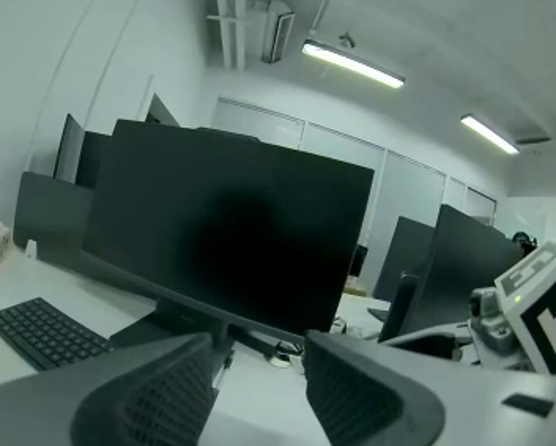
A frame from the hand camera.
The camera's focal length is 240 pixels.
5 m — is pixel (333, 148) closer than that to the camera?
yes
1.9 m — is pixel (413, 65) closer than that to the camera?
no
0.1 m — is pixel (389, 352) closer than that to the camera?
yes
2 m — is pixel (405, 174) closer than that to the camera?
no
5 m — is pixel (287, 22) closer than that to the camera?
yes
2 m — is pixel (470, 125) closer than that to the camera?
no
